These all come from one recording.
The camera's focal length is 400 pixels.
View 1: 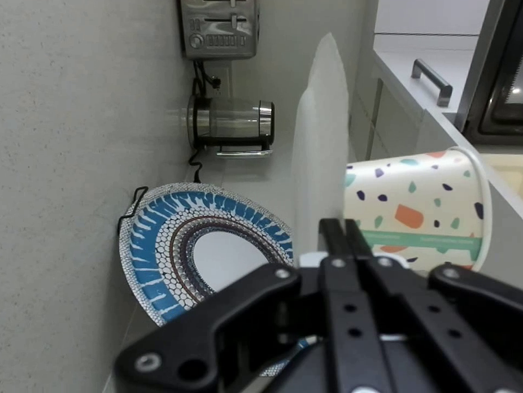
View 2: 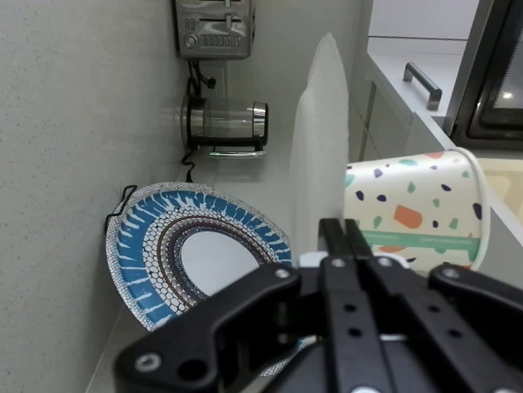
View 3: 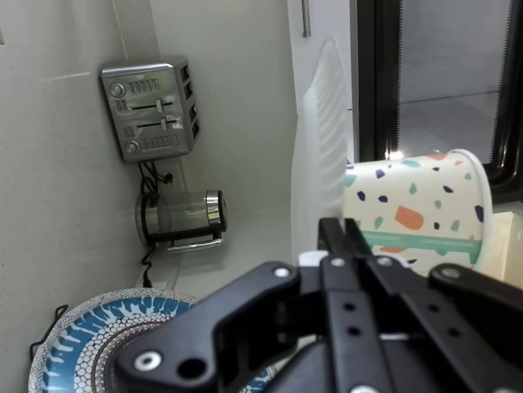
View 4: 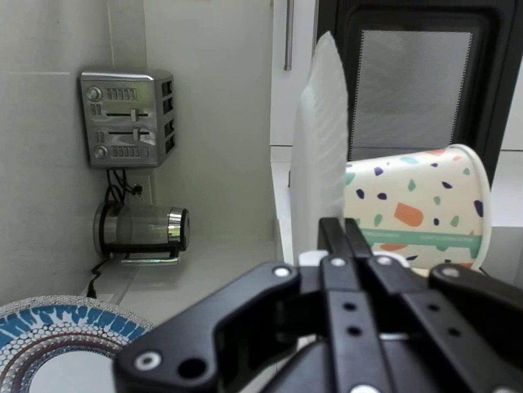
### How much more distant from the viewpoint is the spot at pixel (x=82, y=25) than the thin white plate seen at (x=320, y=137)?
84.3 cm

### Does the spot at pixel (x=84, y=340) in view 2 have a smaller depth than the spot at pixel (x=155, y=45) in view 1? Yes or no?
yes

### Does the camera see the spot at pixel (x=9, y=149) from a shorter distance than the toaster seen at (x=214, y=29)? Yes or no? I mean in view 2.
yes

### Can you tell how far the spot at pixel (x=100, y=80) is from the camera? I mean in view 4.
98.5 cm

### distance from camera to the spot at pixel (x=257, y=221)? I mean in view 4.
141.2 cm

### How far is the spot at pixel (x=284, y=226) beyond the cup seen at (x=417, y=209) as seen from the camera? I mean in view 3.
113.5 cm

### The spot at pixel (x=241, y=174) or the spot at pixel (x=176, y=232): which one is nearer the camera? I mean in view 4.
the spot at pixel (x=176, y=232)

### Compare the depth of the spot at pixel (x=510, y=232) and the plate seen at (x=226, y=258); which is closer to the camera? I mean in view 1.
the spot at pixel (x=510, y=232)

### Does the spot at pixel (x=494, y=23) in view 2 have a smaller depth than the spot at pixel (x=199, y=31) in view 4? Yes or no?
yes

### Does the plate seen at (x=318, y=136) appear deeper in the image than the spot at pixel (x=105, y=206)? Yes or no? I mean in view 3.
no

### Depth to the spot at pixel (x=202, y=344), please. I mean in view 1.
9.1 cm

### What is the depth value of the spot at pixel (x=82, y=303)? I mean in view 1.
52.4 cm

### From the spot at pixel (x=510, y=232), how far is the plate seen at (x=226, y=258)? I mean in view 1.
46.1 cm

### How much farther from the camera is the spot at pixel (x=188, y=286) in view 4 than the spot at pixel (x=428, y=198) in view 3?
92.6 cm

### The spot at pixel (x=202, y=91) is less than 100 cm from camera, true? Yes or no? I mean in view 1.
no

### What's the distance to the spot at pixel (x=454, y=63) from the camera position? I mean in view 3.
53.1 cm

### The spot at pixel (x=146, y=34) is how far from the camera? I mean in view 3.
122.4 cm

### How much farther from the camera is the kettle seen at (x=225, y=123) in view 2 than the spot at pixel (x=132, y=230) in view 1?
49.0 cm

